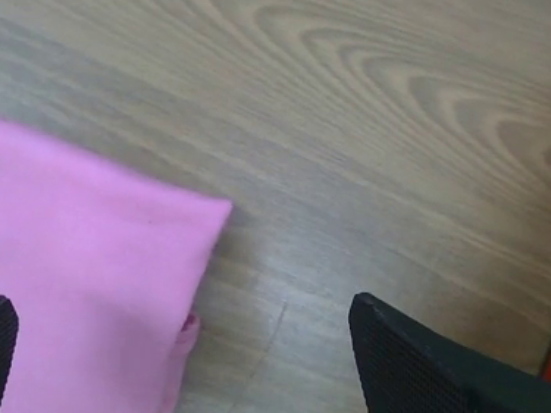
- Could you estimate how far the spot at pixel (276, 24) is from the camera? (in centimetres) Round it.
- 23 cm
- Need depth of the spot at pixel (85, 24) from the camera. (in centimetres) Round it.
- 22 cm
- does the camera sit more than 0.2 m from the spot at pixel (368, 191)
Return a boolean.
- True
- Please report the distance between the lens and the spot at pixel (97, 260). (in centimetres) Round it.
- 19 cm
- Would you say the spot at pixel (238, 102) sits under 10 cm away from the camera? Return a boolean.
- False
